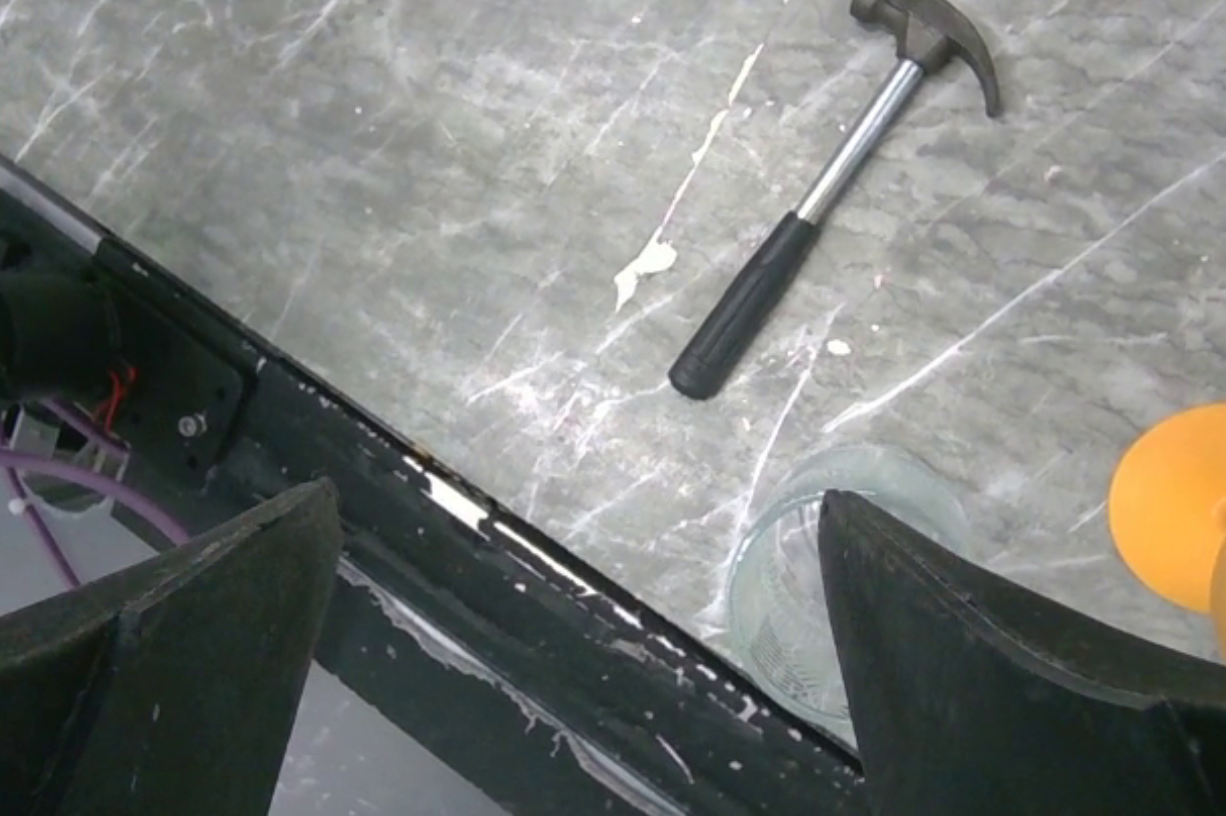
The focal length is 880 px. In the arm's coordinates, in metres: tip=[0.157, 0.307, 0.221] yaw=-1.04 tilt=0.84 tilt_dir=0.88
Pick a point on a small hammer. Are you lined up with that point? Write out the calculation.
Small hammer: at (928, 25)
Where the gripper would land if lowered vertically: (785, 395)
Offset right in the image ≈ 0.049 m
Offset up in the image ≈ 0.131 m
Image right, in the arm's axes = (cos(yaw), sin(yaw)) = (cos(-1.04), sin(-1.04)) = (0.506, -0.862)
Image up, in the arm's axes = (-sin(yaw), cos(yaw)) = (0.862, 0.506)
Move = offset right × image right + offset up × image up = 0.049 × (0.506, -0.862) + 0.131 × (0.862, 0.506) = (0.138, 0.024) m
New position = tip + move = (0.157, 0.307) + (0.138, 0.024) = (0.295, 0.331) m
Length of the move = √(0.138² + 0.024²) = 0.140 m
Lined up (within 0.02 m)? 0.140 ≥ 0.02, so no
